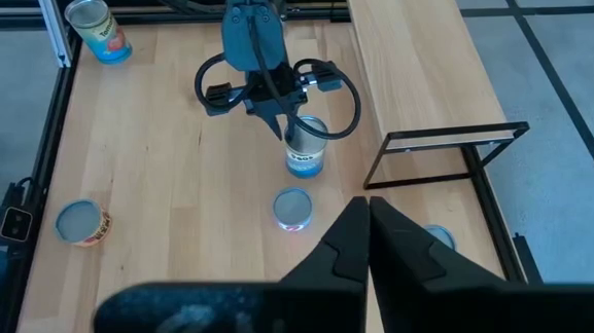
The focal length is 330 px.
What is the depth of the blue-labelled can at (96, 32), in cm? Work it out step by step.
True size ≈ 6.7 cm
Opposite edges: (84, 42), (113, 19)
Size in the image = √((113 - 84)² + (42 - 19)²) = 37 px
Distance = focal length × true size / size in the image = 330 × 6.7 / 37 = 59.8 cm
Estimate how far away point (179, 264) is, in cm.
50.0
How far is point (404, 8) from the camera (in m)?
0.581
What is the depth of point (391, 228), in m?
0.079
